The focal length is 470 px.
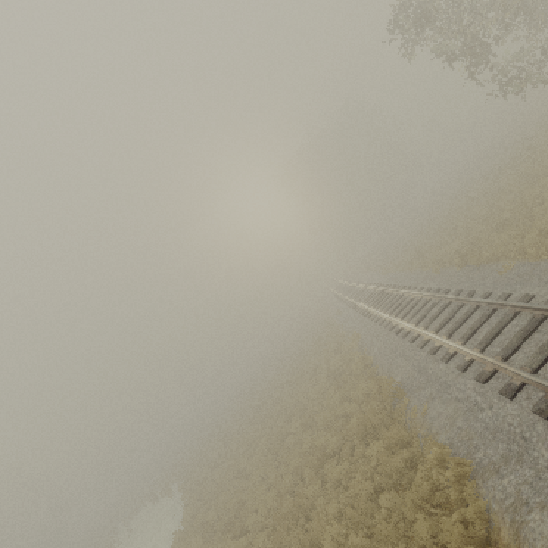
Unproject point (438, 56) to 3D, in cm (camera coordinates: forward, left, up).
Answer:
(2008, -748, 982)

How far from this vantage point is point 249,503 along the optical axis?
17304mm

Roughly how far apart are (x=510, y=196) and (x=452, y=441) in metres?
16.5

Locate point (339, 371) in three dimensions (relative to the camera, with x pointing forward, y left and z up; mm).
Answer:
(22362, -3279, -4655)

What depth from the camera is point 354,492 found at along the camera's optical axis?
11.0m

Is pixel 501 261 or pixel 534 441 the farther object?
pixel 501 261

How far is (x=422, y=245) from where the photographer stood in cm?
3188

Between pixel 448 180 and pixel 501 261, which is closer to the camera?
pixel 501 261

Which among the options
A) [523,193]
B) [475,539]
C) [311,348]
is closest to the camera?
[475,539]

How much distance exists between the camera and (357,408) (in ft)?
52.3

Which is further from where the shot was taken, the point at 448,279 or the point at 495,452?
the point at 448,279

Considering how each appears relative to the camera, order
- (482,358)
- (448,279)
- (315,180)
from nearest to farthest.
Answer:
(482,358)
(448,279)
(315,180)

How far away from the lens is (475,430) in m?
8.40

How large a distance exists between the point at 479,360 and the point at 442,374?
5.03ft

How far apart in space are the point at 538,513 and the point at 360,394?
1059 cm

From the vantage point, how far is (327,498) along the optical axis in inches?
486

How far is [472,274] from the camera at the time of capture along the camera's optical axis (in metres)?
16.3
